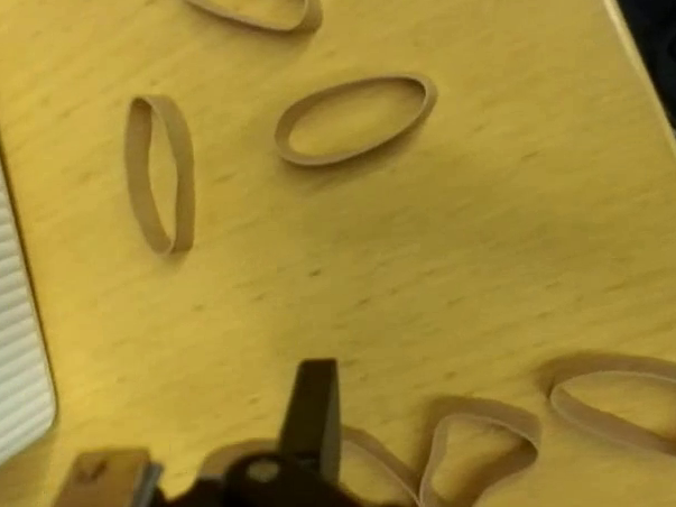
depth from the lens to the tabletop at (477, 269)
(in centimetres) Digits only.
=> 26.9
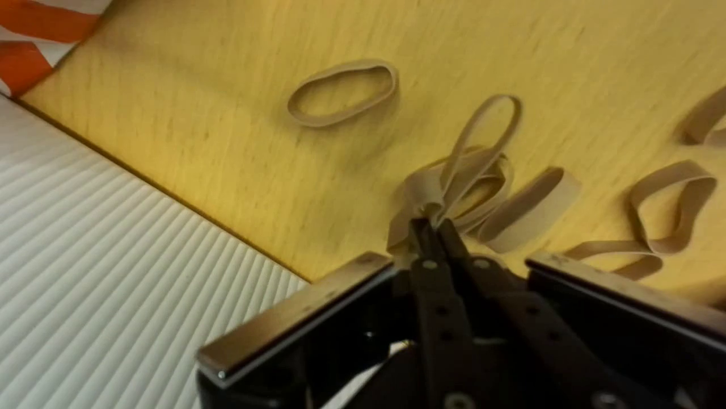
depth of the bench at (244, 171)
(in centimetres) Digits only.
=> 23.3
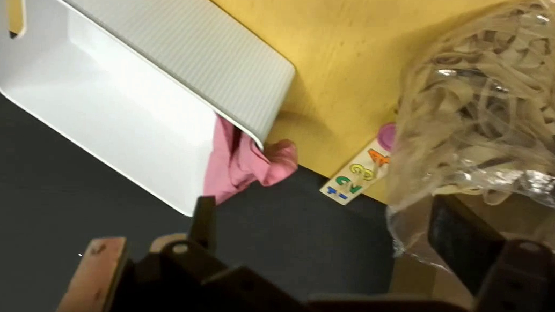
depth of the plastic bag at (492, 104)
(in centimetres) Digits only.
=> 33.4
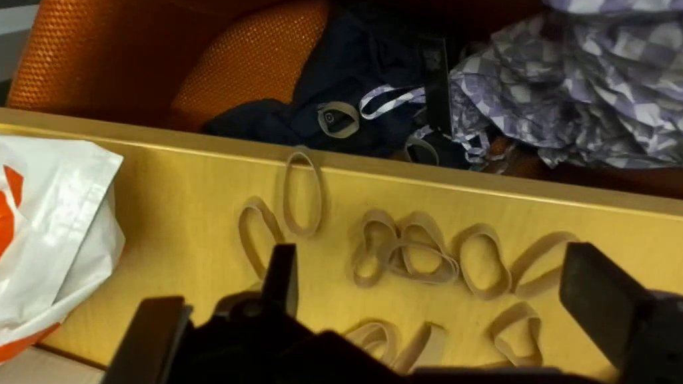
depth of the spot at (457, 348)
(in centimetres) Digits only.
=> 33.6
